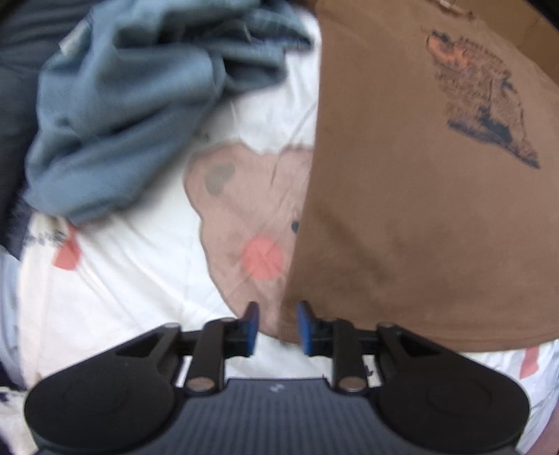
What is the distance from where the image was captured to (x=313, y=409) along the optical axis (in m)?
0.050

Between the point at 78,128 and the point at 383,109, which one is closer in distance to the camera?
the point at 78,128

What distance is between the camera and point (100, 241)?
0.215 metres

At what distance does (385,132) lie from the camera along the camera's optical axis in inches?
8.88

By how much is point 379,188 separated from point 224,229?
5.72 inches

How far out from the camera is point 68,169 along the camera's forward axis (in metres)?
0.170

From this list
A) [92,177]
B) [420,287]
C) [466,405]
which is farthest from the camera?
[420,287]

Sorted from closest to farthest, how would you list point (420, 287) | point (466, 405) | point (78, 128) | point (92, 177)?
point (466, 405)
point (78, 128)
point (92, 177)
point (420, 287)

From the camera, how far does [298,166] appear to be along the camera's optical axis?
23.3cm

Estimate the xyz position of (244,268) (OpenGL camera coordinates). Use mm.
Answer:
(-28, -19, -220)

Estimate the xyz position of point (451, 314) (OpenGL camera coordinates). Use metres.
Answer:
(0.173, -0.068, -0.209)

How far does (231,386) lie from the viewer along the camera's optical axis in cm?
5.8

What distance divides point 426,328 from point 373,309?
0.208 ft

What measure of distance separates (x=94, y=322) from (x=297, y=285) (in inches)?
8.04

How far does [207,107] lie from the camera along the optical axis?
19.8 cm

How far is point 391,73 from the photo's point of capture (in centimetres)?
23.4

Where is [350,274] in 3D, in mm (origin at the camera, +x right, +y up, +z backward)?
(63, -24, -214)

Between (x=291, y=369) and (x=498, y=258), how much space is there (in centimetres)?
25.5

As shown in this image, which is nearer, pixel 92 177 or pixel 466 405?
pixel 466 405

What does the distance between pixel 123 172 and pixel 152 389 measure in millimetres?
190

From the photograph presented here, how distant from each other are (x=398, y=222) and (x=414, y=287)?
6.2 centimetres

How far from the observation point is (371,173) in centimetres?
22.2

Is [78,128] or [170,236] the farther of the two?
[170,236]
